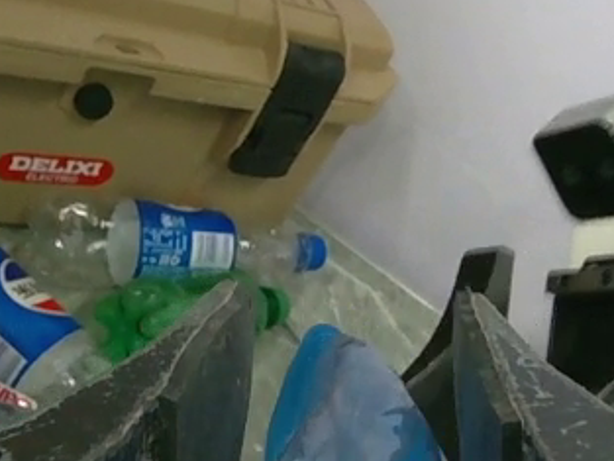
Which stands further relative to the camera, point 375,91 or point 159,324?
point 375,91

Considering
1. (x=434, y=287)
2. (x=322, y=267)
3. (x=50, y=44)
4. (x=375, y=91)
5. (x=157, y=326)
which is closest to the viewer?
(x=50, y=44)

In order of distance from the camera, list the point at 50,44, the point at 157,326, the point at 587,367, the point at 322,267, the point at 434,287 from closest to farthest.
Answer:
1. the point at 587,367
2. the point at 50,44
3. the point at 157,326
4. the point at 322,267
5. the point at 434,287

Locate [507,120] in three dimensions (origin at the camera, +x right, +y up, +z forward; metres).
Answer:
(0.179, 0.098, 0.738)

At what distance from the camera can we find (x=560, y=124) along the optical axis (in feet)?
1.046

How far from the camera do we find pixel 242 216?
67.9 cm

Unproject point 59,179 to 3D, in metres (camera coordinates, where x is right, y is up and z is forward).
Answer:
(-0.165, 0.035, 0.589)

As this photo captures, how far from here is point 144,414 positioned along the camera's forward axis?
0.091 metres

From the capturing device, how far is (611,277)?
11.73 inches

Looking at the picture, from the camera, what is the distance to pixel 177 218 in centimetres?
61.3

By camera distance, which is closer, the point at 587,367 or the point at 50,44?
the point at 587,367

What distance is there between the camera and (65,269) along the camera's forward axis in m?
0.597

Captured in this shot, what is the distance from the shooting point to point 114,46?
50.4cm

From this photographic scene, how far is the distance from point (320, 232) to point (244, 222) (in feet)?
0.406

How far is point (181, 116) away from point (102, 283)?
12.7 centimetres

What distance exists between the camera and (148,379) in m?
0.102

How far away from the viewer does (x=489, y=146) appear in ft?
2.474

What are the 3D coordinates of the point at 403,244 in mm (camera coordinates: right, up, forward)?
(96, -13, 829)

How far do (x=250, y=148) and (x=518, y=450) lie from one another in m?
0.533

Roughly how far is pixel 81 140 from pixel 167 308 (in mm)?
127

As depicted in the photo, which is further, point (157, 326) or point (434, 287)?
point (434, 287)

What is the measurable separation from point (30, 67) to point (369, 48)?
0.238m

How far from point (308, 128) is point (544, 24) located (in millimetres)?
238
